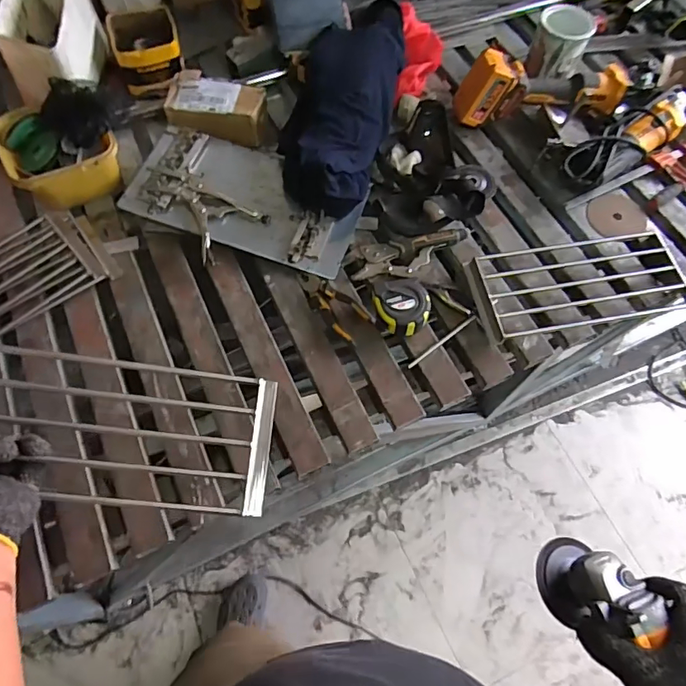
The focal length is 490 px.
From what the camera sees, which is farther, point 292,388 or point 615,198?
point 615,198

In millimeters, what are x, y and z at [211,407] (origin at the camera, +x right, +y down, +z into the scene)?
(-194, 95, 722)

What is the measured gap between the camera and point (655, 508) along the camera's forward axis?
57.01 inches

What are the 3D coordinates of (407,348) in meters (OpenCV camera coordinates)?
(0.098, 0.008, 0.753)

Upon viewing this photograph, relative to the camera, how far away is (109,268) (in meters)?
0.793

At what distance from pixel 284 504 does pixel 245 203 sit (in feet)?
2.842

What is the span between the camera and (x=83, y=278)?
0.787 metres

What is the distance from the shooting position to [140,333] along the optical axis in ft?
2.455

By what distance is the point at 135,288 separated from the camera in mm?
788

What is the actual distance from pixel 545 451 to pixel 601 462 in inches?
6.49

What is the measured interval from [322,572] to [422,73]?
1.274 metres

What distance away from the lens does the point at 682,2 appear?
108.7 centimetres

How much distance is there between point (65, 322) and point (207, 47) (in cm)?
66.4

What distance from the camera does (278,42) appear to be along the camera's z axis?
3.019ft

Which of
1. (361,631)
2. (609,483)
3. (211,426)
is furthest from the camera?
(609,483)

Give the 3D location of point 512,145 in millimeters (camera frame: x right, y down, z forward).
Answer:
(325, -379, 943)

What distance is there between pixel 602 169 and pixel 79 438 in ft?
3.056

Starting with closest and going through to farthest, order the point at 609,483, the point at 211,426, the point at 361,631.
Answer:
the point at 211,426
the point at 361,631
the point at 609,483

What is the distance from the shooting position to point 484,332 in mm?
762

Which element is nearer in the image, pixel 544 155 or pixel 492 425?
pixel 544 155

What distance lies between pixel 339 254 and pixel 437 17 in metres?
0.659

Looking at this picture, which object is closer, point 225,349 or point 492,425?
point 225,349

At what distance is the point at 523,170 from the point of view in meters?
0.928
